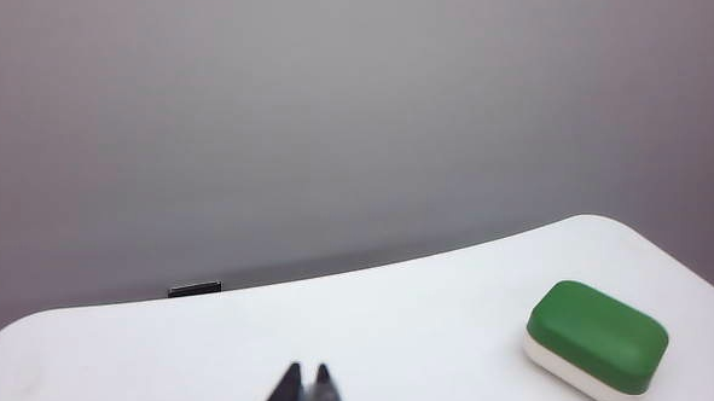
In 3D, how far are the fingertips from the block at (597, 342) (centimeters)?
Around 41.9 centimetres to the block at (597, 342).
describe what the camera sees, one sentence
A white table with rounded corners against a plain grey background, with a green-topped, white-bottomed rounded box on the right, a small black item at the table's far edge, and dark gripper tips at the bottom.
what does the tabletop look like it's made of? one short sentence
It looks like smooth white plastic or laminate.
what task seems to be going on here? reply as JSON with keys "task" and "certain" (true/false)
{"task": "possibly reaching for the green and white box on the table", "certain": false}
